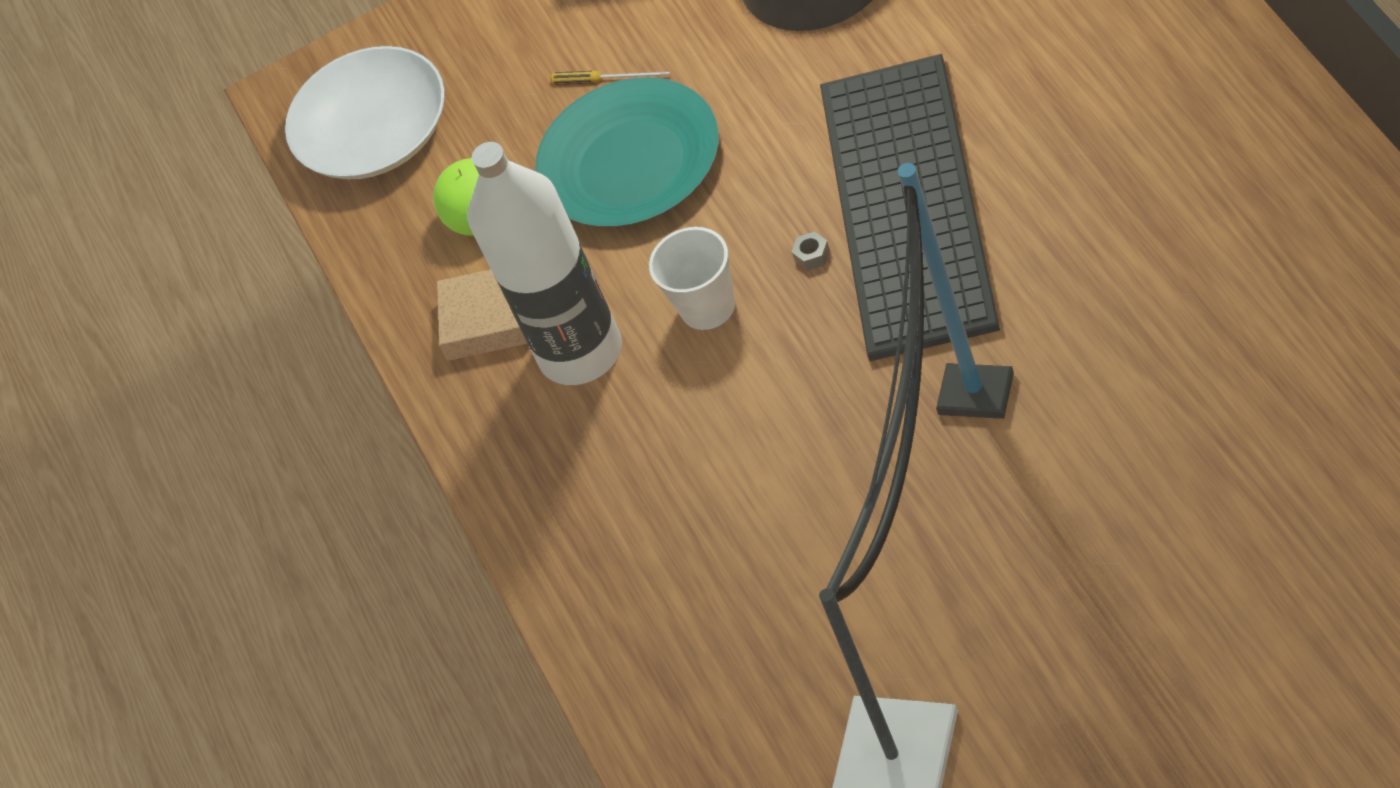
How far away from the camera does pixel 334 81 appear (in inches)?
135.92

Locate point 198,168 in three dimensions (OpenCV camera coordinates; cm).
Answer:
(-68.7, -30.9, 436.9)

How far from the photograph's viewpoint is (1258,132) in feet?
10.281

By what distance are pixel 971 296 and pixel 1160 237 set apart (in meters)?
0.192

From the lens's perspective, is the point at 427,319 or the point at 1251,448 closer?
the point at 1251,448

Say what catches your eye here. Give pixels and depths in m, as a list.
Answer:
- screwdriver (592, 76): 3.382 m
- plate (628, 150): 3.319 m

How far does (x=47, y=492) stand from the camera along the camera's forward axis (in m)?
4.103

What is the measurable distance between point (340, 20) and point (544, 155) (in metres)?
1.227

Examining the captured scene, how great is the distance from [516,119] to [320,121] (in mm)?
220

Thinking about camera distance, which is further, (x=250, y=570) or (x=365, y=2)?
(x=365, y=2)

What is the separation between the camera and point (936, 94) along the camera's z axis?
127.62 inches

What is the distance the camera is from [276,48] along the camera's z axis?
4465mm

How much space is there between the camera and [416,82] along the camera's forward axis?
3.433 meters

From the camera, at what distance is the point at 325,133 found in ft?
11.268

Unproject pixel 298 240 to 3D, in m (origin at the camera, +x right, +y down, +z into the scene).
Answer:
(-0.535, -0.204, 4.246)

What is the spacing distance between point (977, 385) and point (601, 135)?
556 mm

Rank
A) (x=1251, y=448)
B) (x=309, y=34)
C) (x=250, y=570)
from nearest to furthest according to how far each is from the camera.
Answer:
(x=1251, y=448) < (x=250, y=570) < (x=309, y=34)

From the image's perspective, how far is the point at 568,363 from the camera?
3.134 meters
